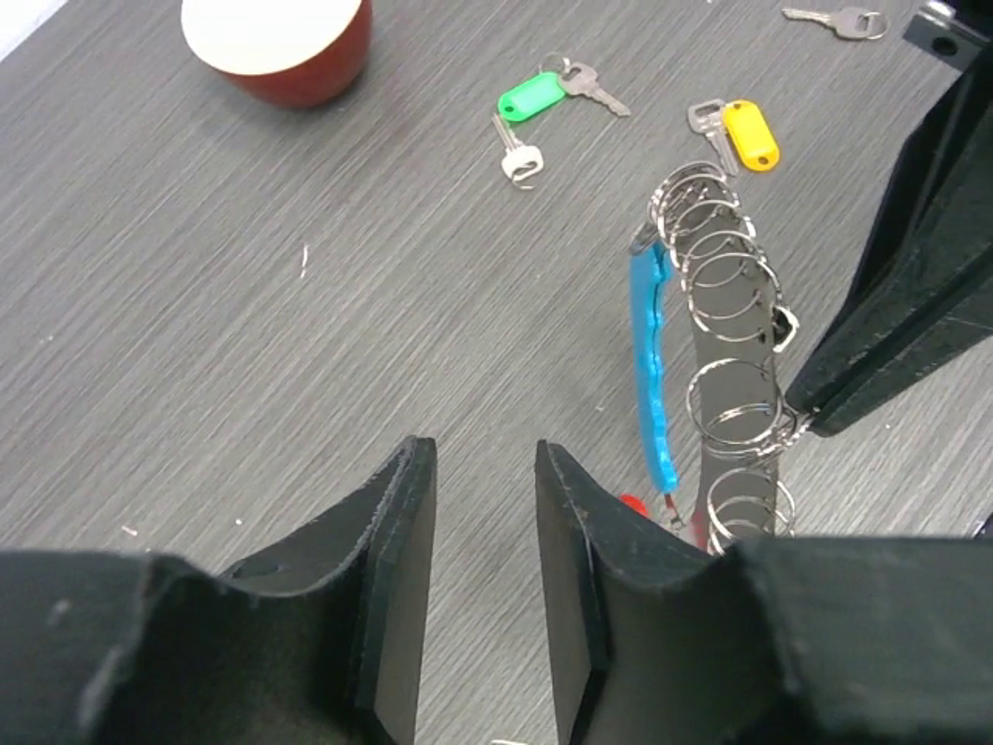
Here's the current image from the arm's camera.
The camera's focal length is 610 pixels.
Operator: Looking through the camera, which side of the green-tagged key near (536,93) does the yellow-tagged key near (747,124) sit on, left or right?
Robot: Right.
Operator: If the two vertical halves of the frame changed places, would the plain key near (857,24) be found to the left of the centre line?
Robot: Yes.
Operator: Which way would you flick the green-tagged key near (536,93), left or right from the camera's view, to widen its gap to the yellow-tagged key near (747,124)?
Robot: Left.
